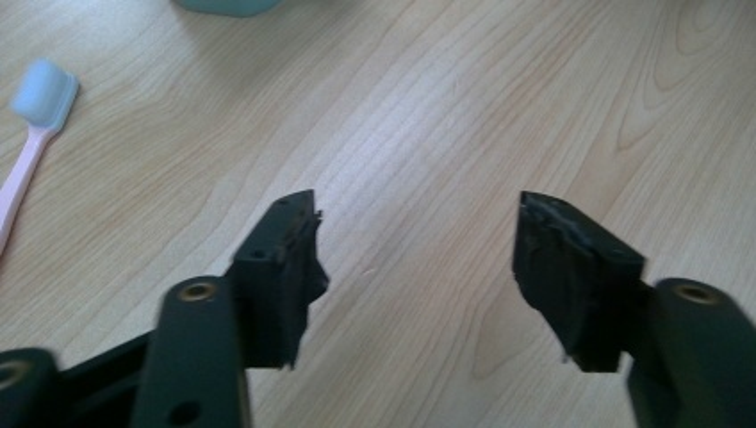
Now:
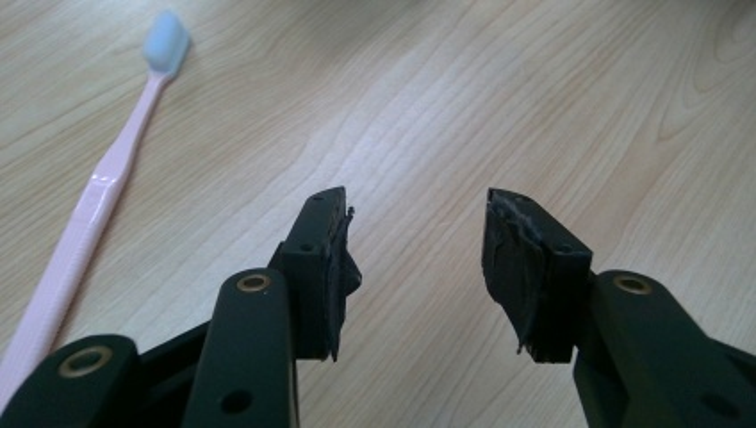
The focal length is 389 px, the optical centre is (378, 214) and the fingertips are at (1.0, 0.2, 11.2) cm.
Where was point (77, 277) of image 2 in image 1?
out of view
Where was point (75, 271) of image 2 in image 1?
out of view
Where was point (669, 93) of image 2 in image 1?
[627, 95]
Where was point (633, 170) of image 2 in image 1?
[590, 187]
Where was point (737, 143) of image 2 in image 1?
[708, 145]
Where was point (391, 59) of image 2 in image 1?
[307, 88]
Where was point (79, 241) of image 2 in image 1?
out of view
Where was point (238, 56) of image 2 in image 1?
[133, 100]
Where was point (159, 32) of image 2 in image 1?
[31, 85]
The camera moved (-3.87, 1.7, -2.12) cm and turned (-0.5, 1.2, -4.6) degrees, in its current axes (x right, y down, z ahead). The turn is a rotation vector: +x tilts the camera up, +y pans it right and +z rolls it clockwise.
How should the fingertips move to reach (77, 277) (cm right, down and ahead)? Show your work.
In image 1: out of view, so can't triangulate
Estimated depth ≈ 14.8 cm
Right of the camera = (x − centre x) × depth ÷ focal length = (77 − 378) × 14.8 ÷ 389 = -11.5 cm
Down from the camera = (y − centre y) × depth ÷ focal length = (277 − 214) × 14.8 ÷ 389 = 2.4 cm
From the fingertips = (right, down, depth) − fingertips = (-11.5, 2.4, 14.8) − (1.0, 0.2, 11.2) = (-12.5, 2.2, 3.6) cm
Between the fingers? no
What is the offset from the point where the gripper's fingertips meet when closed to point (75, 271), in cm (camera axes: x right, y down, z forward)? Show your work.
In image 1: out of view, so can't triangulate
Estimated depth ≈ 14.7 cm
Right of the camera ≈ -11.6 cm
Down from the camera ≈ 2.2 cm
From the fingertips = (right, down, depth) − fingertips = (-11.6, 2.2, 14.7) − (1.0, 0.2, 11.2) = (-12.6, 2.0, 3.5) cm
Between the fingers? no
